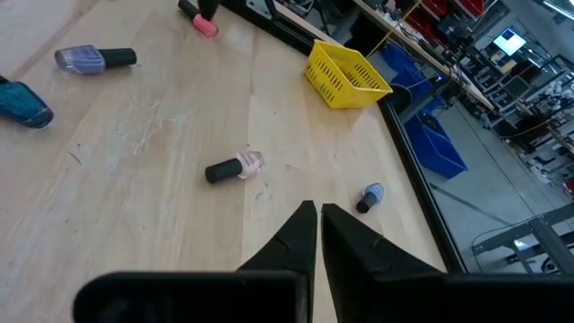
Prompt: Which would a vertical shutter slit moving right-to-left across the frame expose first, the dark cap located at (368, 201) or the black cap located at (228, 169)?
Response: the dark cap

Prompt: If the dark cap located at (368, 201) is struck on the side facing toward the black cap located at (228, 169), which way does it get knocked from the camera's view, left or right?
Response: right

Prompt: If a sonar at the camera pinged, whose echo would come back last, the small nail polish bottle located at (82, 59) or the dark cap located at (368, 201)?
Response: the dark cap

